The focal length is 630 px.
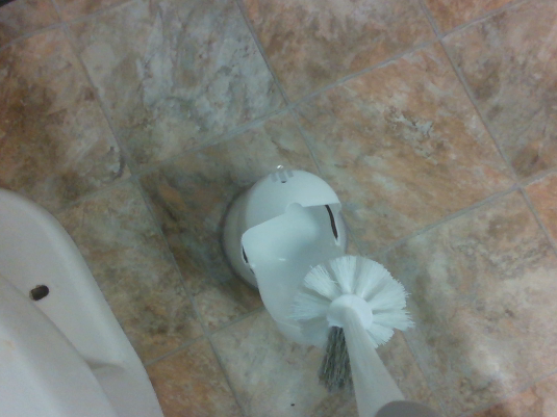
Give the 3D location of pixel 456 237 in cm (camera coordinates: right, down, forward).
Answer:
(19.7, 3.2, 70.6)

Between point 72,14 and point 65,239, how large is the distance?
26.3 centimetres

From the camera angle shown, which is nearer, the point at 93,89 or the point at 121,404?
the point at 121,404

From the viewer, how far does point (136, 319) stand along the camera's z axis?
26.78 inches

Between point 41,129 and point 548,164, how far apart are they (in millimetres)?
570

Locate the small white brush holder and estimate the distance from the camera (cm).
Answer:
[281,231], 58.5 cm

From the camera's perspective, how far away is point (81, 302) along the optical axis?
26.06 inches

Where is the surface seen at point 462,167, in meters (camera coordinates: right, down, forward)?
(0.207, -0.046, 0.719)

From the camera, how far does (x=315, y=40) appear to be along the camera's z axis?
73.5cm

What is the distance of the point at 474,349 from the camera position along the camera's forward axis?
689 mm

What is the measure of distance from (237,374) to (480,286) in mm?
281

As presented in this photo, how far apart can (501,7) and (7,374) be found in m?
0.666

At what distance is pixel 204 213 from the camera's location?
0.702m

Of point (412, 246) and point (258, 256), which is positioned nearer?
point (258, 256)

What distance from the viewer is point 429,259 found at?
701 mm

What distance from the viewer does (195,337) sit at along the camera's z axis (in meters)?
0.680

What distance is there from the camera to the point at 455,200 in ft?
2.340
